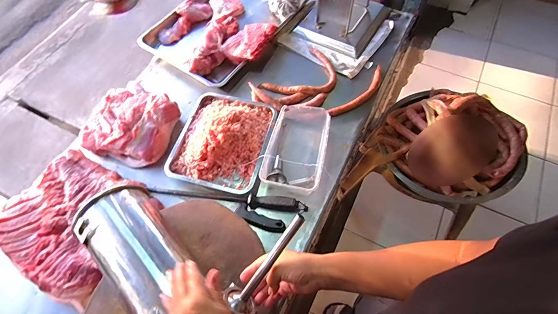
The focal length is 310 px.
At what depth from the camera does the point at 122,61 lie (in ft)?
6.558

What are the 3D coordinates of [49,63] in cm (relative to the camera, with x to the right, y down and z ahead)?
(-148.6, -60.3, 202.1)

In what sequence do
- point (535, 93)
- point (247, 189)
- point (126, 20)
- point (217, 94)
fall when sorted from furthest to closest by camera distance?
point (126, 20) → point (535, 93) → point (217, 94) → point (247, 189)

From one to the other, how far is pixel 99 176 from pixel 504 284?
0.886 meters

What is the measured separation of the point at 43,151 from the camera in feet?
5.979

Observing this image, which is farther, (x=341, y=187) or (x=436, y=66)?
(x=436, y=66)

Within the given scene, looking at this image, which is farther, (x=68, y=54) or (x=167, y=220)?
(x=68, y=54)

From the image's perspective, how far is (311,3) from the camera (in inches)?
45.93

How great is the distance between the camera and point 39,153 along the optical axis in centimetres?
182.1

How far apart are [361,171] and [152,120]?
2.770 feet

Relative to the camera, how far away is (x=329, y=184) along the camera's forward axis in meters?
0.829

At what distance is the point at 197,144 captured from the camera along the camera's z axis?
2.795 feet

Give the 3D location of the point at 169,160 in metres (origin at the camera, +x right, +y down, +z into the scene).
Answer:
(-0.306, 0.011, 0.875)

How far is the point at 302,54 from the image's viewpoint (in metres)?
1.068

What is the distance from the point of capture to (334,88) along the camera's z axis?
102.3cm

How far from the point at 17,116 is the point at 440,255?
2331 millimetres

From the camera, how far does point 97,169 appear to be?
845 mm

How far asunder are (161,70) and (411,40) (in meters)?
1.512

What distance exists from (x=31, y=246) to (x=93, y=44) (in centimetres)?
176.6

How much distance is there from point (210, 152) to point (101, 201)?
294mm

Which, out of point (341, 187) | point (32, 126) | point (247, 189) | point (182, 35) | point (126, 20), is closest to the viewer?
point (247, 189)

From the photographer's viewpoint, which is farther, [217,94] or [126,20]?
[126,20]

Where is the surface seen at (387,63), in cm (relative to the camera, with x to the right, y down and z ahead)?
(36.3, -31.1, 104.3)
